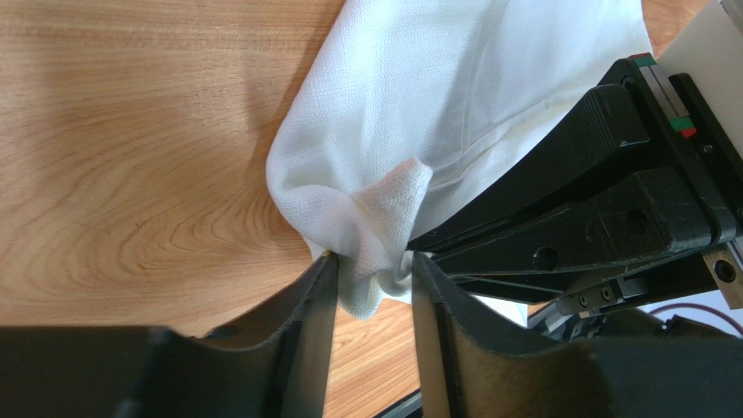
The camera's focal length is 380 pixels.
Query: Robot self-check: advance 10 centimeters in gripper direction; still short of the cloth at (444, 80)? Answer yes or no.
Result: No
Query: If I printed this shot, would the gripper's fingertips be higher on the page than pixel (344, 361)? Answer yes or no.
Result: Yes
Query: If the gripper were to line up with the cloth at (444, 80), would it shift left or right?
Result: right
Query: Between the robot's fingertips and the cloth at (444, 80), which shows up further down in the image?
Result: The robot's fingertips
